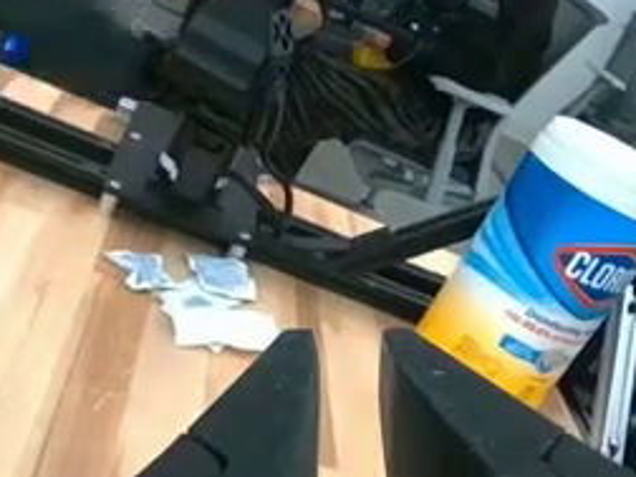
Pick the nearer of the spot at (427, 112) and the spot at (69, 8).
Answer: The spot at (69, 8)
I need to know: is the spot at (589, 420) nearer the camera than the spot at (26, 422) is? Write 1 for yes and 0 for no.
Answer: 0
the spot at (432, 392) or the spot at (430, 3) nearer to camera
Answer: The spot at (432, 392)
